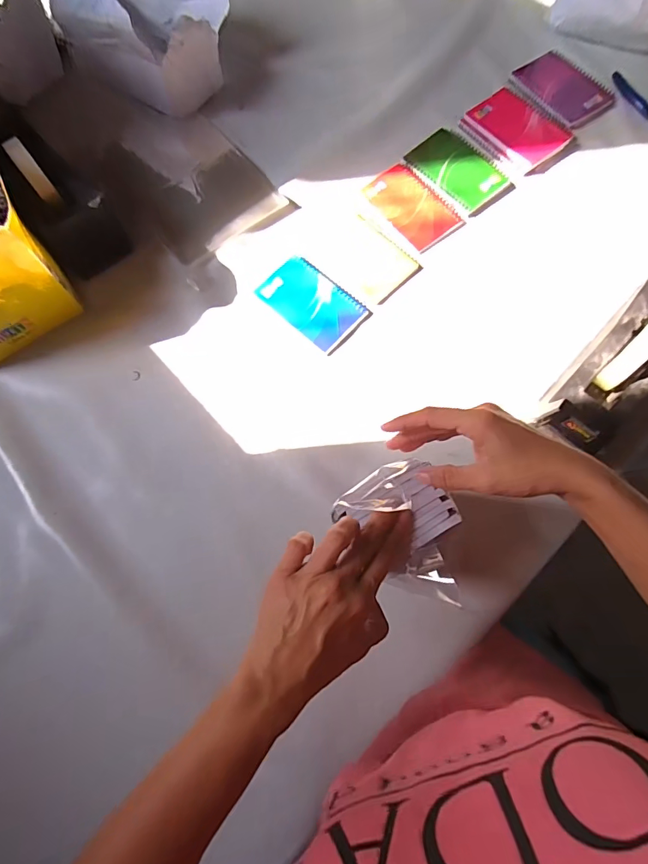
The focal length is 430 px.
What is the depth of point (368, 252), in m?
0.559
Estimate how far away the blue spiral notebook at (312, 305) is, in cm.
54.9
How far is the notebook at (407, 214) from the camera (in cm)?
58.6
